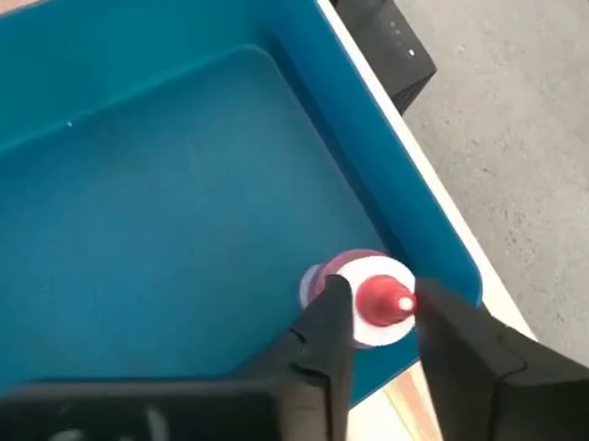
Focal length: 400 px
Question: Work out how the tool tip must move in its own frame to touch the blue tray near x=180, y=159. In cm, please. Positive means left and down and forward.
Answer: [9.7, -1.4, 11.1]

